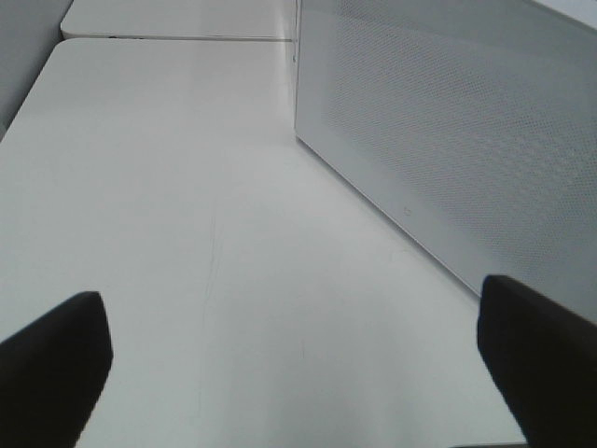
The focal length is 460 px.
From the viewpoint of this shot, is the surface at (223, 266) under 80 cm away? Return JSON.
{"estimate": true}

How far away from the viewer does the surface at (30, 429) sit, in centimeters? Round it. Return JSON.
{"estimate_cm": 9}

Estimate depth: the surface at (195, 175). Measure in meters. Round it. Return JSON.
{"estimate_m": 0.50}

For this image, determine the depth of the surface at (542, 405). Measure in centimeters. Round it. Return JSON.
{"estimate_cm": 10}

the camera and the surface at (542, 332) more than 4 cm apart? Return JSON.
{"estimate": true}

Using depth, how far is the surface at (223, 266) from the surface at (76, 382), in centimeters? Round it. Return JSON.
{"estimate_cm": 32}

